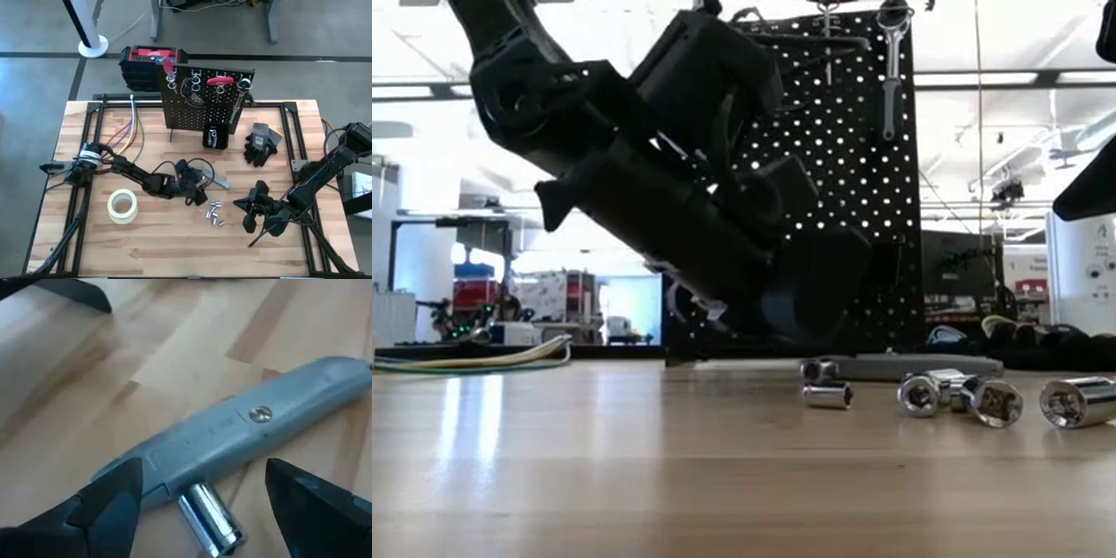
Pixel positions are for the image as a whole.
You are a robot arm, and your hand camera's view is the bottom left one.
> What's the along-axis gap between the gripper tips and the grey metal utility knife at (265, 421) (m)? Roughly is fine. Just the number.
0.02
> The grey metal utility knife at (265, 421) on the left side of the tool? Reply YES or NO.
NO
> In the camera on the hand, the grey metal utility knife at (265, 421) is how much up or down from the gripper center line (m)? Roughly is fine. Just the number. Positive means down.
-0.01
